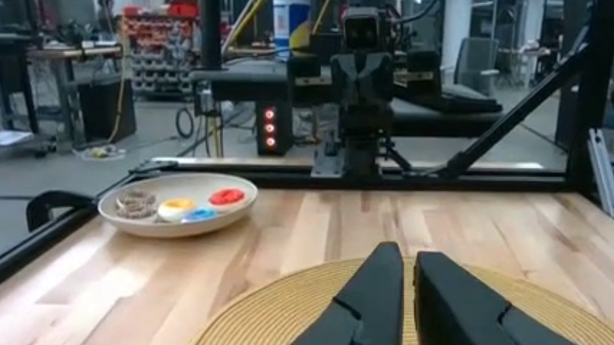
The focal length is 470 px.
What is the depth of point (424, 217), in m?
0.502
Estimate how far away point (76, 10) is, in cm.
370.6
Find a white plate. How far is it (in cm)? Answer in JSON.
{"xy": [191, 186], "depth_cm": 54.7}
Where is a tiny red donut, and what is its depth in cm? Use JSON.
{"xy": [227, 196], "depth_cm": 52.5}
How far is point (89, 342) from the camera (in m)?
0.314
